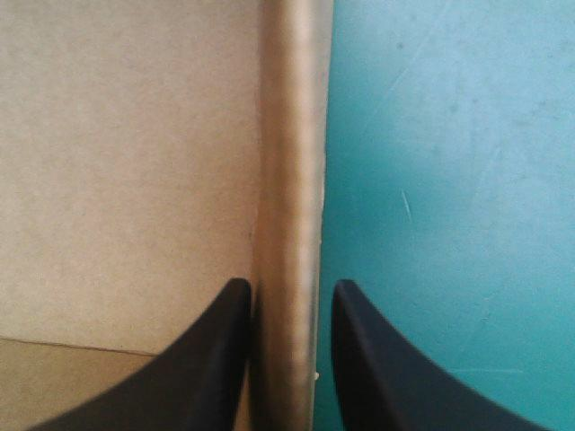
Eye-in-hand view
how far do the fingers have to go forward to get to the teal-green cover seen at (449,180)
(in mm) Just the number.
Answer:
46
does the gripper need to shift left to line up with the teal-green cover seen at (449,180)
True or false?
Answer:
false
Is the teal-green cover seen at (449,180) higher or lower than the gripper's aim point in the wrist camera, and by what distance in mm? Just the number. Use signs: + is down.
Answer:
-23
